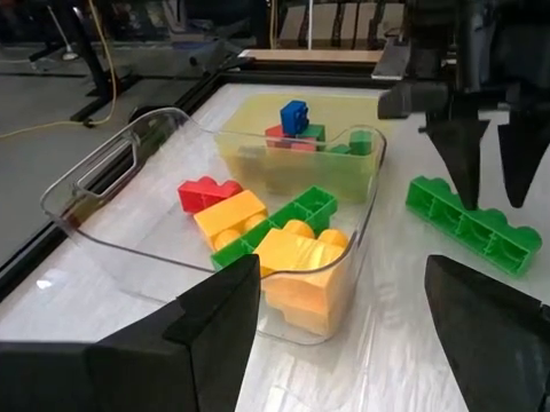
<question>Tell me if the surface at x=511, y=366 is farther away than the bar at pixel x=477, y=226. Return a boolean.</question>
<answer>false</answer>
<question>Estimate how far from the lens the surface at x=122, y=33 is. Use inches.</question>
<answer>Roughly 149.9in from the viewpoint.</answer>
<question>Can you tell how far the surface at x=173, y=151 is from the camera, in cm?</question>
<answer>Maybe 43.7cm.</answer>
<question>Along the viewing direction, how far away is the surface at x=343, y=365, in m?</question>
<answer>The camera is 0.277m from the surface at x=343, y=365.</answer>
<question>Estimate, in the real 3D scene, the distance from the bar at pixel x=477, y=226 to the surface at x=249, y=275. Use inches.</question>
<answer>About 11.8in apart.</answer>
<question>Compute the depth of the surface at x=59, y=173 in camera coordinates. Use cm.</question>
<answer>Close to 238.5cm.</answer>
